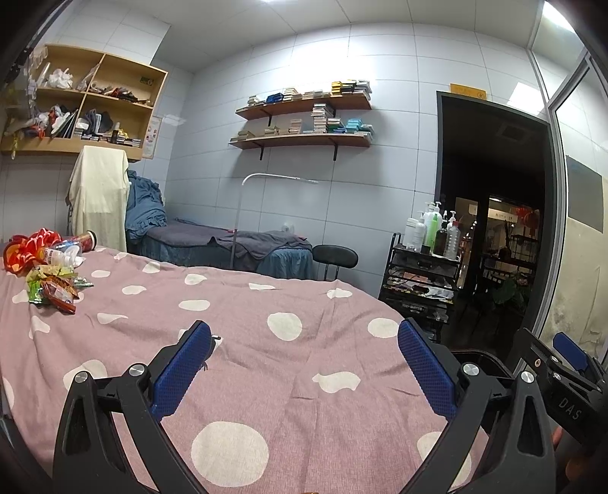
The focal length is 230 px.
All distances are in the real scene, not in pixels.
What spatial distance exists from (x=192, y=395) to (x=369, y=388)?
19.8 cm

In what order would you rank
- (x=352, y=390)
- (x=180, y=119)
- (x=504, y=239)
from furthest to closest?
(x=504, y=239), (x=180, y=119), (x=352, y=390)

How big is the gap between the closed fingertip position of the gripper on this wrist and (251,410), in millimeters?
139

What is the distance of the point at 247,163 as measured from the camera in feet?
6.438

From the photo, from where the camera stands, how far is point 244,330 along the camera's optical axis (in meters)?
0.375

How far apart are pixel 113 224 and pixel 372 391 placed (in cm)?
169.7

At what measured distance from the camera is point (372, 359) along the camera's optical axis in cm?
32.1

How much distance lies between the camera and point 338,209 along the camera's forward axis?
5.310 feet

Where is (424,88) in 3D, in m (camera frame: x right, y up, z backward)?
(0.873, 1.226, -1.222)

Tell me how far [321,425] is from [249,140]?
197.3 cm

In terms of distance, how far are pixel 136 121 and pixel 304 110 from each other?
1531 mm

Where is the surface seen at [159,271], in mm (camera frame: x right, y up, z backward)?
(-461, -49, -634)

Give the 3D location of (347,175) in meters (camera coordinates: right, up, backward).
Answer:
(0.297, 0.566, -1.565)

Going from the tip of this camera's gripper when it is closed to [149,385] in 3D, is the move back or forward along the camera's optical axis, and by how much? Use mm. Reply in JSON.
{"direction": "back", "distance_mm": 71}

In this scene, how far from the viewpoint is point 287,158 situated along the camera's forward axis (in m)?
1.770

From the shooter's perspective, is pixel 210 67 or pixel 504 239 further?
pixel 504 239

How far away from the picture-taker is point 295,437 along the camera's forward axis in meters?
0.157

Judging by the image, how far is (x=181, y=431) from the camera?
0.451 feet

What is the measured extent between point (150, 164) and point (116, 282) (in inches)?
105.65

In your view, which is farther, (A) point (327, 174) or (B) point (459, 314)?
(B) point (459, 314)

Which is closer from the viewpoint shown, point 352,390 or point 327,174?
point 352,390

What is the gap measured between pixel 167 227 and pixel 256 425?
74.58 inches

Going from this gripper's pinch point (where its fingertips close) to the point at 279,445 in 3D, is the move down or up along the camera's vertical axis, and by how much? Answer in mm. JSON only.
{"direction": "down", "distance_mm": 124}

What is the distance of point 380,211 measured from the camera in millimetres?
1483

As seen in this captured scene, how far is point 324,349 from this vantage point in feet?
1.269

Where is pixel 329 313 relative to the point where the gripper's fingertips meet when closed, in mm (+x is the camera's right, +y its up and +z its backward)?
(50, -84, -338)

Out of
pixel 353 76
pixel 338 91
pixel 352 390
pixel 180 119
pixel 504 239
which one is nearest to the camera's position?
pixel 352 390
